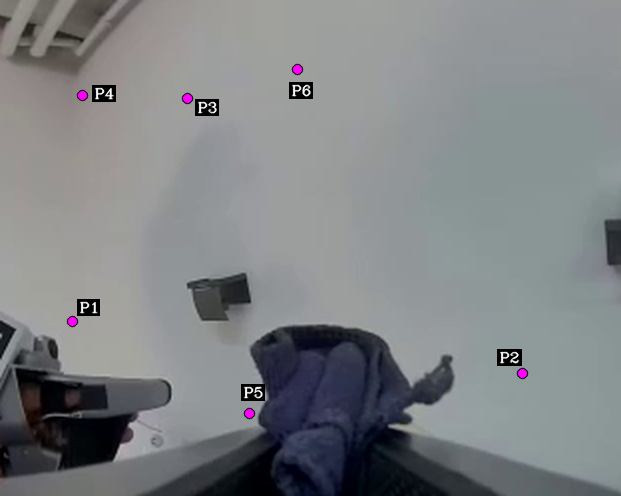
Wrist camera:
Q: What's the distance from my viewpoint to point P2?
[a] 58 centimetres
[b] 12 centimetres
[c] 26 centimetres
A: a
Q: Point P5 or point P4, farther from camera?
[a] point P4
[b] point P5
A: a
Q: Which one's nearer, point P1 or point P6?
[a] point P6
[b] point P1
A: a
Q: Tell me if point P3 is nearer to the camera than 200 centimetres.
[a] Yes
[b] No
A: a
